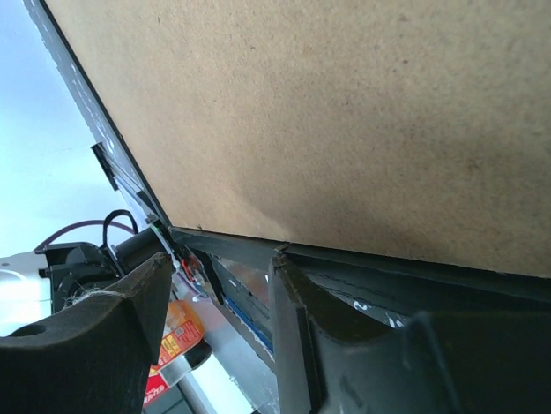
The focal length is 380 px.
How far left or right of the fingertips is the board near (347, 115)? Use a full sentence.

The left/right gap between the gripper fingers and the board near (347, 115) measures 3.3 centimeters right.

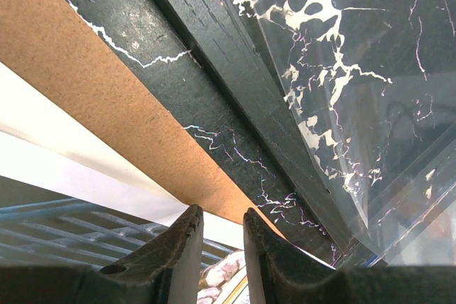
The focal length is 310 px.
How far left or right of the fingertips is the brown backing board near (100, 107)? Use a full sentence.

The left/right gap between the gripper fingers and the brown backing board near (100, 107) measures 4.3 centimeters left.

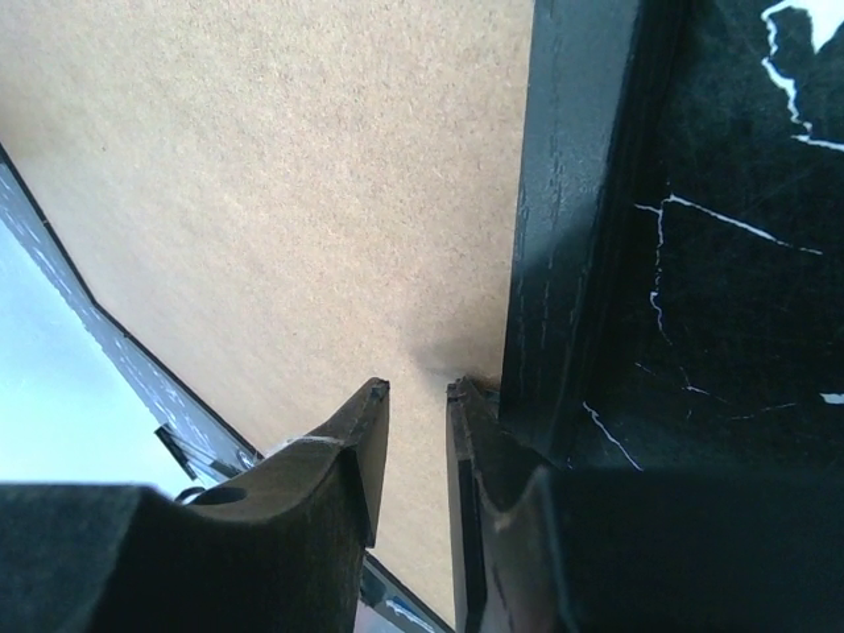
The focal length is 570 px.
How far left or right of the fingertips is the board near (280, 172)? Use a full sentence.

The left/right gap between the gripper fingers and the board near (280, 172) measures 3.6 centimeters left.

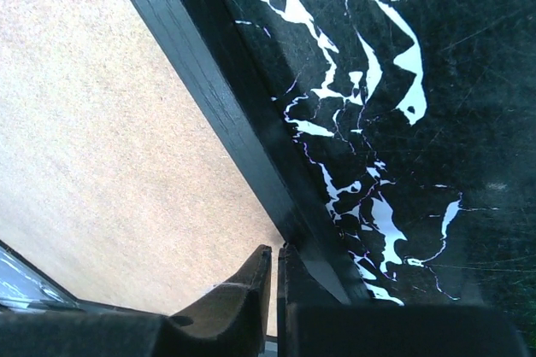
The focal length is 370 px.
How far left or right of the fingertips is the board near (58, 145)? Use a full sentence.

The left/right gap between the gripper fingers and the board near (58, 145) measures 9.8 centimeters left.

